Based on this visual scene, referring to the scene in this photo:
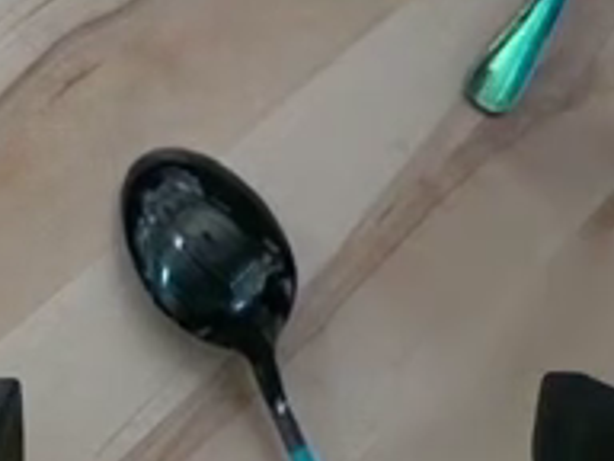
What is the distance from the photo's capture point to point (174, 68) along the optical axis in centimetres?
30.7

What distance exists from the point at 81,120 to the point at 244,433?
3.91 inches

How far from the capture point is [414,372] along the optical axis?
296 millimetres

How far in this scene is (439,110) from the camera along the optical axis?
0.329 meters

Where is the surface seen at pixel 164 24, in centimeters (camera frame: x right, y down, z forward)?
(-4.4, -6.2, 31.1)

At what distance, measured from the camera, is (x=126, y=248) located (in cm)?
28.3

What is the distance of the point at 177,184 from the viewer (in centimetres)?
28.4

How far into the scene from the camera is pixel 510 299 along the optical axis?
314 millimetres

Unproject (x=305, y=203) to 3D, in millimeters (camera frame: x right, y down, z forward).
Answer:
(-1, -8, 305)

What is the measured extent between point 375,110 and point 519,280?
67 millimetres

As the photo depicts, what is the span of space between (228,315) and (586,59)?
15.9 cm

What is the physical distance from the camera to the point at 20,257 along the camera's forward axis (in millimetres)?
273

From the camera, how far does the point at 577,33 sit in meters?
0.356

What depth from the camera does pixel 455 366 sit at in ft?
0.987

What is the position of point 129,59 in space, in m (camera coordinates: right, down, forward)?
(-0.053, -0.051, 0.303)
